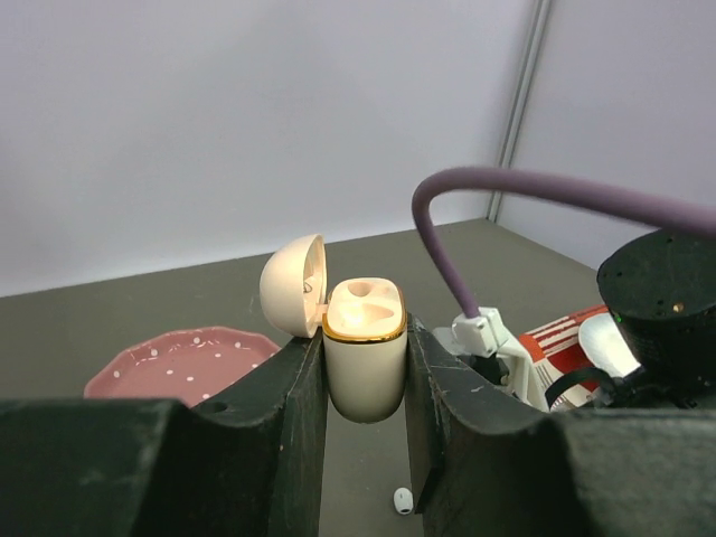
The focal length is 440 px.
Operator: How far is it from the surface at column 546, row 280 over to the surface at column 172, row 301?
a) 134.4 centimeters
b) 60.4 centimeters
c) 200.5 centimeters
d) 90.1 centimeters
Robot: b
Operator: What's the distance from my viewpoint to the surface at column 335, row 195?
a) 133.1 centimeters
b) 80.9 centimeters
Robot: b
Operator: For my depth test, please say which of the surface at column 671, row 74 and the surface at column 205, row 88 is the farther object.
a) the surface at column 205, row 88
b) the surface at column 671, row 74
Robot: b
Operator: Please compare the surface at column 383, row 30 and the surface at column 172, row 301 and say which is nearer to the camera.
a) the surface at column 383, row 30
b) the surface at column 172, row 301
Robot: b
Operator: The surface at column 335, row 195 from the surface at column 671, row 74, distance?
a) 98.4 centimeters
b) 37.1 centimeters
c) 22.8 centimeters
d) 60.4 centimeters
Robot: d
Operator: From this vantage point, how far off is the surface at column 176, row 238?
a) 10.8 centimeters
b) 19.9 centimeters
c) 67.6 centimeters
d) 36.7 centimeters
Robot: c
